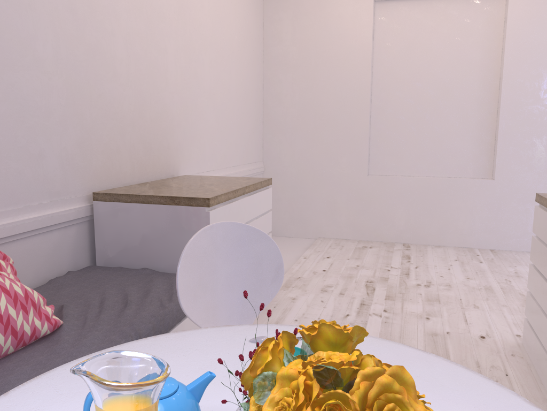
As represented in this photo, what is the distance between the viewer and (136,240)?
2.40 metres

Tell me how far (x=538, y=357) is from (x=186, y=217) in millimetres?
1847

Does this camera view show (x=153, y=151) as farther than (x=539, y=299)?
Yes

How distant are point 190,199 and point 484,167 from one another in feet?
11.7

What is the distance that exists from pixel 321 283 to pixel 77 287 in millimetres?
2017

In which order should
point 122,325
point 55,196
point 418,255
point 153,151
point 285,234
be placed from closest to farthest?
point 122,325 → point 55,196 → point 153,151 → point 418,255 → point 285,234

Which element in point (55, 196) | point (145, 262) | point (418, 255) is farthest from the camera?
point (418, 255)

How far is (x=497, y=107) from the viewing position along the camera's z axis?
4.67 metres

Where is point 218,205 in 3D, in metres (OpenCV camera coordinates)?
(-0.28, 0.00, 2.42)

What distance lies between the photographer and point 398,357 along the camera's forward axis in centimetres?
113

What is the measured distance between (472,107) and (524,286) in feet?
6.36

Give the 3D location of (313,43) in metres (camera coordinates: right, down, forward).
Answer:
(0.42, -1.69, 4.95)

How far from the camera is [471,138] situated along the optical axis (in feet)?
15.7

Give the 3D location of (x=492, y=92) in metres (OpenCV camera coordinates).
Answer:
(2.15, -1.11, 4.66)

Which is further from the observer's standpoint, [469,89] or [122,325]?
[469,89]

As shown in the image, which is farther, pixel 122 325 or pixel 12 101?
pixel 12 101

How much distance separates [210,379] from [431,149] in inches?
179

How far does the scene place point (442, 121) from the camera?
483 cm

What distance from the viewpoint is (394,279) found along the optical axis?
3.76m

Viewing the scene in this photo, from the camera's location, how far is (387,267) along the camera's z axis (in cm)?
409

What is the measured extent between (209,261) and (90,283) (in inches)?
31.3

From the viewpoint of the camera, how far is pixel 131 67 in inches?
110

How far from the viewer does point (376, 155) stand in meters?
5.07
